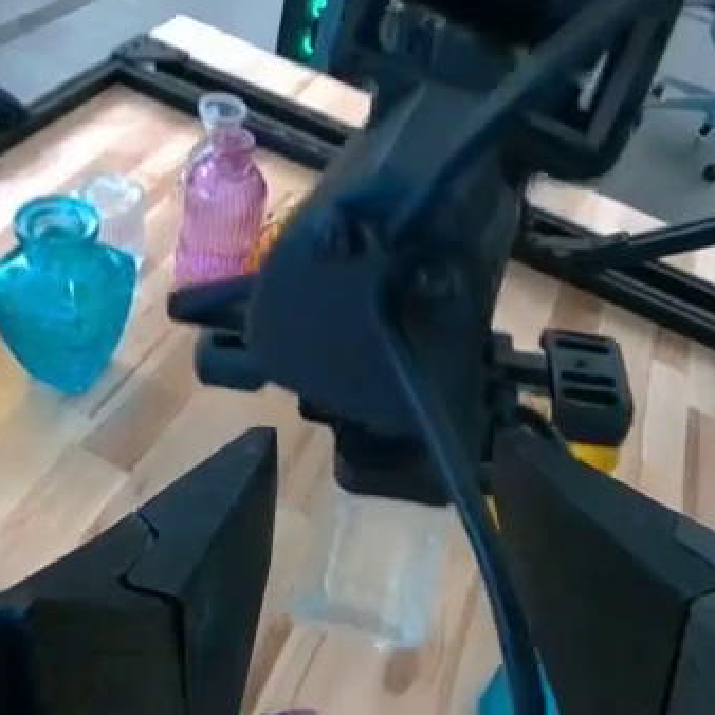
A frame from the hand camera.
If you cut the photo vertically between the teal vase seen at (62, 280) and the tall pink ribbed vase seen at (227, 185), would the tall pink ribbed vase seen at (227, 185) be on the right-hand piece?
yes

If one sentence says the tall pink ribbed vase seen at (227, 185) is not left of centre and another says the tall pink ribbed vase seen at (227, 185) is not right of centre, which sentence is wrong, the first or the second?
the first

